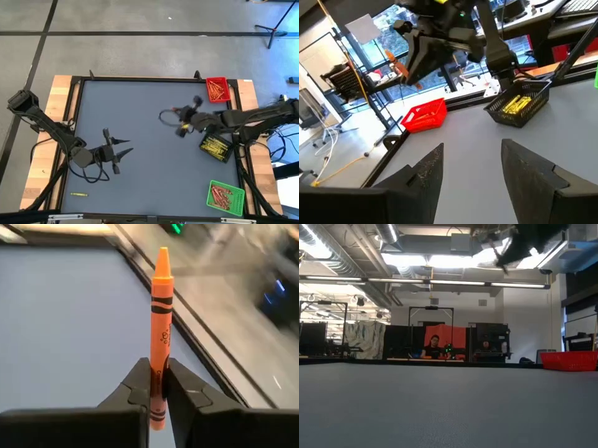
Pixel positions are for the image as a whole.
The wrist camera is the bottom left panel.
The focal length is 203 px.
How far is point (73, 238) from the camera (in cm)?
60.6
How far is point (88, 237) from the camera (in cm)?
63.7
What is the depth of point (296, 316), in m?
2.699
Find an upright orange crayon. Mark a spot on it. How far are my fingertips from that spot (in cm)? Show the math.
Where the fingertips would meet: pixel (158, 369), depth ≈ 10.9 cm
Upright orange crayon: pixel (160, 317), depth ≈ 8.8 cm
Ahead = object depth − fingertip depth = 8.8 − 10.9 = -2.1 cm
Right of the fingertips ≈ -0.1 cm
Down from the fingertips ≈ -2.6 cm
Distance = √(ahead² + right² + down²) = √((-2.1)² + (-0.1)² + (-2.6)²) = 3.3 cm
